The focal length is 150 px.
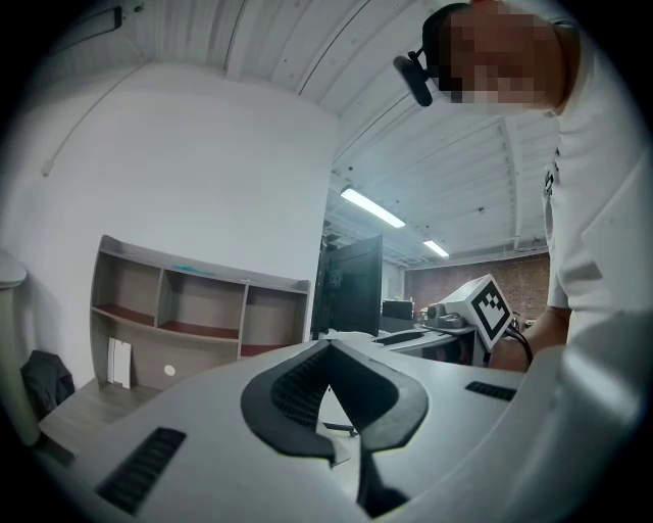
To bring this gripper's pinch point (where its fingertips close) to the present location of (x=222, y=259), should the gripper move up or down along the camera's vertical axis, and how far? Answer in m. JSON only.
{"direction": "up", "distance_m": 0.055}

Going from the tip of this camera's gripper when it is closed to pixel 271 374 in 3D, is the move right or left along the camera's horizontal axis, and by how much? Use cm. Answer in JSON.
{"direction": "left", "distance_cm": 3.3}

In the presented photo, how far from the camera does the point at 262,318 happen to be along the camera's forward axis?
66.7 cm

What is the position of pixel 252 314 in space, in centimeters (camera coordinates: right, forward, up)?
(-34.6, 64.6, -24.9)

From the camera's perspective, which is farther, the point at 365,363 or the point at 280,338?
the point at 280,338

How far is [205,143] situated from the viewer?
1.926 feet

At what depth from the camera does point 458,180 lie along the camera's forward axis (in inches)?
62.92

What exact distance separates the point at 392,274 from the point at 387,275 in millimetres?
255

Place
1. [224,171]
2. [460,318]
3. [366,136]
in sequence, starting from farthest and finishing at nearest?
[366,136] > [224,171] > [460,318]

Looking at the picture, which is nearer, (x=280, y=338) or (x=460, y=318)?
(x=460, y=318)

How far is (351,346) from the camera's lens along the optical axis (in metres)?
0.093

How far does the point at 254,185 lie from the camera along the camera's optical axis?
71.9 cm

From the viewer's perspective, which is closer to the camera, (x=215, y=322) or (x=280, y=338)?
(x=215, y=322)

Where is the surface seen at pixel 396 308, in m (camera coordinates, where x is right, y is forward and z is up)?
(1.184, 2.427, -0.835)

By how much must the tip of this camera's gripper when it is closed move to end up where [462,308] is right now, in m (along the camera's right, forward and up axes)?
(0.156, 0.035, -0.006)

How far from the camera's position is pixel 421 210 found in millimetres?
2510

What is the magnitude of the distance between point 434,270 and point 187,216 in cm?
564.0

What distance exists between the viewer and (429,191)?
6.540 ft

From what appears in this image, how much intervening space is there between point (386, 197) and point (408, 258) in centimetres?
280.4

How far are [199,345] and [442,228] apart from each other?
4111 mm

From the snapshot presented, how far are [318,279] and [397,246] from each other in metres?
3.301

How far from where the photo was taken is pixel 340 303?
3.942 ft

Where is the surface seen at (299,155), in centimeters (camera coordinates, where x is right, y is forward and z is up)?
(-18.4, 89.2, 69.4)

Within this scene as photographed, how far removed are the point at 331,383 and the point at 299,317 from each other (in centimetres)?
63.5

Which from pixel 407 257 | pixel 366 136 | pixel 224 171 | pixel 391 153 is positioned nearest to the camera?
pixel 224 171

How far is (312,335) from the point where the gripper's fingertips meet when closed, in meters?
1.230

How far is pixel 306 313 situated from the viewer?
65.6 cm
